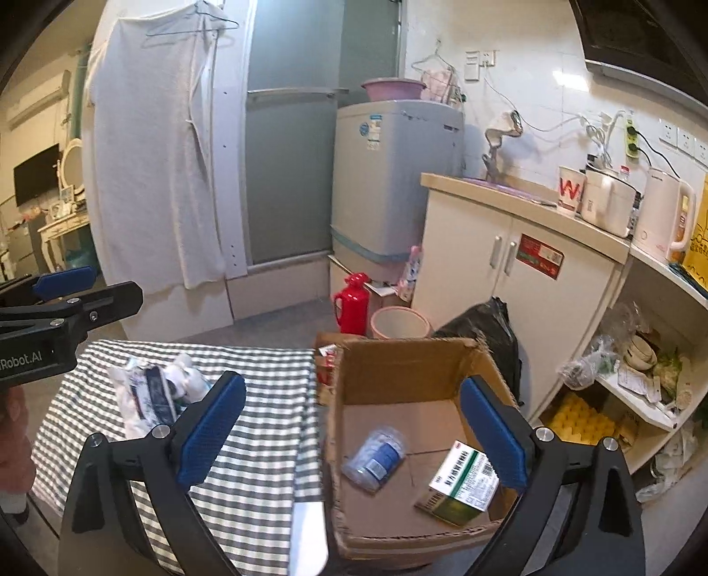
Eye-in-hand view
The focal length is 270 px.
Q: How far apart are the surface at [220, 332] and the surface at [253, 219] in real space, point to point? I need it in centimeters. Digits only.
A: 60.6
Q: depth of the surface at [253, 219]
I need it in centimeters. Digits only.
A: 122.9
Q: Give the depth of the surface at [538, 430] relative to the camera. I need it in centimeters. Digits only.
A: 6.7
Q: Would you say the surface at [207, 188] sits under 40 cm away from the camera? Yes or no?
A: no
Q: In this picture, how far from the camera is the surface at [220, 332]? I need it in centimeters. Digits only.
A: 130.6
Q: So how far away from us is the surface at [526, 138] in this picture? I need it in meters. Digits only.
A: 0.840
